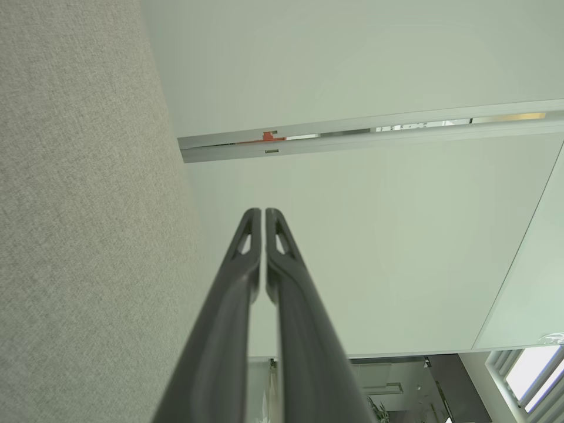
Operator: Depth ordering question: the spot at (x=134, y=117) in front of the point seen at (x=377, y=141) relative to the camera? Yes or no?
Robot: yes
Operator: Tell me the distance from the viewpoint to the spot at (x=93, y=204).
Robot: 20.1 cm
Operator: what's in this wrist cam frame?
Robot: A pair of dark gripper fingers points toward large pale white panels with a narrow gap between them, next to a speckled grey-beige surface, with part of a room and a bright window at the lower right.
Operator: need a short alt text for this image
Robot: Dark two-finger gripper in front of pale panels and a speckled grey-beige surface.
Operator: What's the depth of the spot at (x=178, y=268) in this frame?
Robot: 34.5 cm
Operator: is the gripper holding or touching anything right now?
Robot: No, nothing is visible between the fingers and they don't appear to be touching anything.
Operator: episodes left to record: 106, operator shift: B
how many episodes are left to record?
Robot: There are 106 episodes left to record.
